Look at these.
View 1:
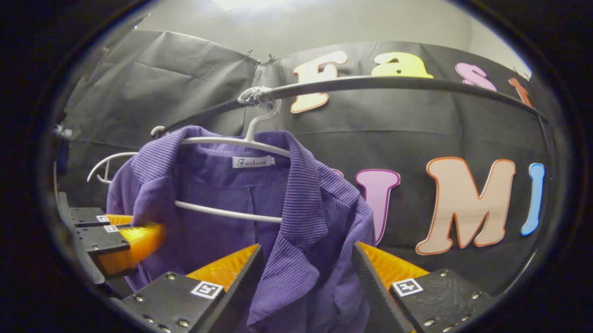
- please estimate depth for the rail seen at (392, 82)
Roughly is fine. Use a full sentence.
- The camera is separated from the rail seen at (392, 82) by 0.15 m.
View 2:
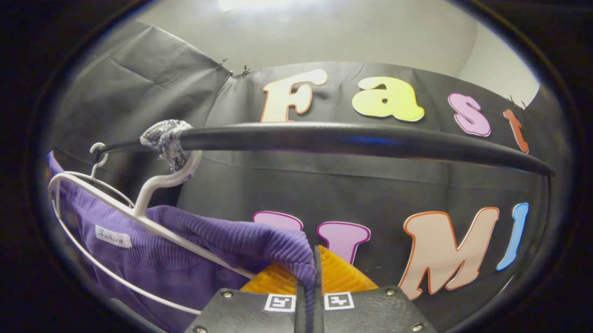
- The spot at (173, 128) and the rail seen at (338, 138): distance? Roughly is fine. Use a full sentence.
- The estimated distance from the rail seen at (338, 138) to the spot at (173, 128) is 0.11 m.
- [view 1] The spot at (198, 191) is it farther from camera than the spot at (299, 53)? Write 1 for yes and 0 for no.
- 0
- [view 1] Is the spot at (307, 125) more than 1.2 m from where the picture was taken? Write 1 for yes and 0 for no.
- 0
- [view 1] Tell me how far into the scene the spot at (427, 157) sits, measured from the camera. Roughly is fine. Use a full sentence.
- Looking through the camera, the spot at (427, 157) is about 0.37 m away.
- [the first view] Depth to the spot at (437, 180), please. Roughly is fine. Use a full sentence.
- Measured from the camera, the spot at (437, 180) is 0.34 m away.
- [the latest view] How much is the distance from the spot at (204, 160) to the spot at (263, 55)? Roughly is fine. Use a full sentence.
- The distance of the spot at (204, 160) from the spot at (263, 55) is about 0.75 m.
